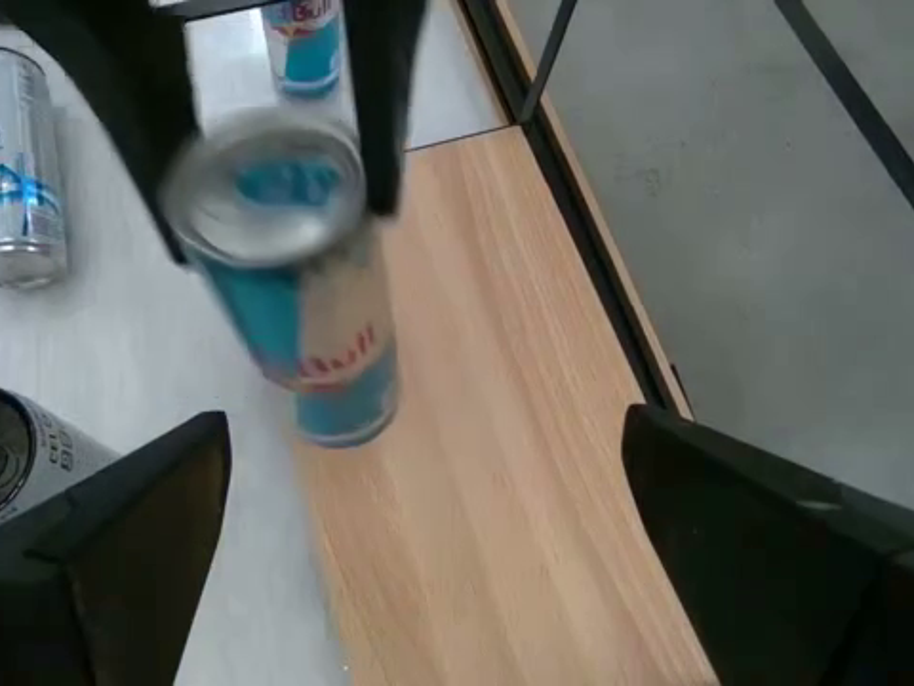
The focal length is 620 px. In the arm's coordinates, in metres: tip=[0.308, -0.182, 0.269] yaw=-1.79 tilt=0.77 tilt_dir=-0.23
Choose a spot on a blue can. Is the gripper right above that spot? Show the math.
Blue can: at (303, 31)
Going straight down, the gripper lands at: (382, 553)
Gap right in the picture: about -0.050 m
Gap up in the picture: about 0.322 m
Picture right, in the arm's axes = (cos(yaw), sin(yaw)) = (cos(-1.79), sin(-1.79)) = (-0.217, -0.976)
Picture up, in the arm's axes = (-sin(yaw), cos(yaw)) = (0.976, -0.217)
Move = gap right * picture right + gap up * picture up = -0.050 * (-0.217, -0.976) + 0.322 * (0.976, -0.217) = (0.325, -0.021) m
Goal = tip + move = (0.308, -0.182) + (0.325, -0.021) = (0.633, -0.203) m
Length of the move = sqrt(0.325^2 + (-0.021)^2) = 0.326 m
Lined up (within 0.02 m)? 0.326 >= 0.02, so no
